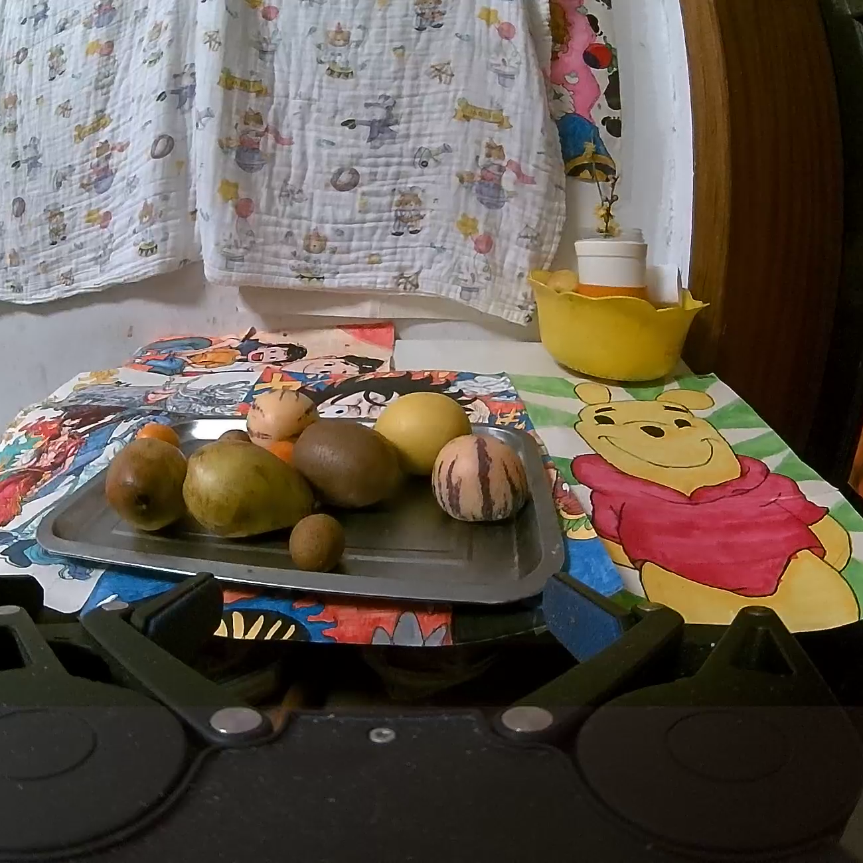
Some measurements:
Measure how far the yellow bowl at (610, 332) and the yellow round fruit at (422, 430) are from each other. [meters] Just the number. 0.272
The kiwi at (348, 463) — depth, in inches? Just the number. 10.8
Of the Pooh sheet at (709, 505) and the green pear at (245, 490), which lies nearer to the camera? green pear
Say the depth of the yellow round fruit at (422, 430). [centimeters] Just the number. 30.4
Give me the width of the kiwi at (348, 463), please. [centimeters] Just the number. 5.0
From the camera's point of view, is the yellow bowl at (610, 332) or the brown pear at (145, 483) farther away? yellow bowl
